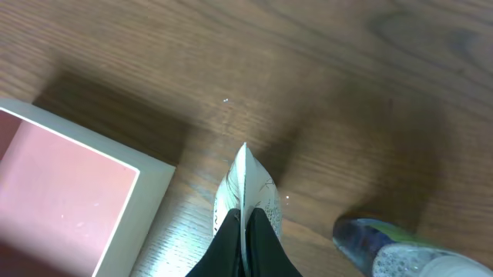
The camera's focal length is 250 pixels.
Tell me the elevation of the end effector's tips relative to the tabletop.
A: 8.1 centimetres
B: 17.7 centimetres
B: 17.7 centimetres
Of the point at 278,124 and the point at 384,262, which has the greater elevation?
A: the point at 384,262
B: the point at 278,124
A: the point at 384,262
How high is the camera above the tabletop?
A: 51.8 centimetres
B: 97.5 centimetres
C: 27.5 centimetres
C: 27.5 centimetres
